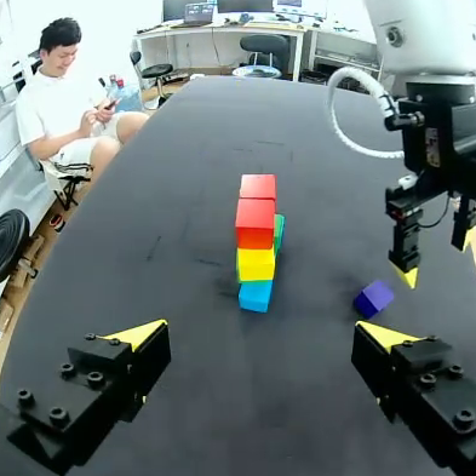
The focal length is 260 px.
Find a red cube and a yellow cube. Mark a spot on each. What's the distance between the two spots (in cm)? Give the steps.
Red cube: at (254, 221), depth ≈ 20.2 cm
Yellow cube: at (254, 262), depth ≈ 21.4 cm
Offset across the image ≈ 3.4 cm
Depth offset = 21.4 − 20.2 = 1.2 cm
Distance = √(offset across the image² + depth offset²) = √(3.4² + 1.2²) = 3.6 cm
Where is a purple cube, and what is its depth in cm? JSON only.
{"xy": [376, 296], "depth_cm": 25.6}
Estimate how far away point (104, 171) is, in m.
0.414
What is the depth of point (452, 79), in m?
0.114
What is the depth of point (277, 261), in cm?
31.6
